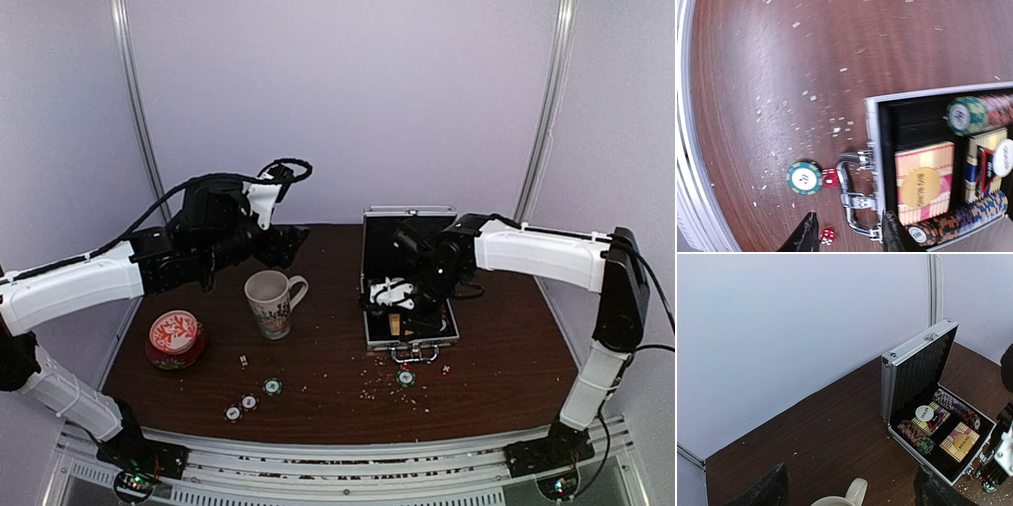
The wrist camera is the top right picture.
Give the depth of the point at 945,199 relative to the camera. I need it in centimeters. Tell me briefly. 17.4 centimeters from the camera.
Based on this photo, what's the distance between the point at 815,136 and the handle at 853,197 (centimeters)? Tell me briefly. Looks like 7.5 centimeters.
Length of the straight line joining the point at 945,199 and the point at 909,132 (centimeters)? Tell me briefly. Roughly 9.4 centimeters in a straight line.
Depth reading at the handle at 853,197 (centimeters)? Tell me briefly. 17.7 centimeters or so.
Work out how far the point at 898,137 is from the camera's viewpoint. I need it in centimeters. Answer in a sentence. It's about 17.2 centimeters away.
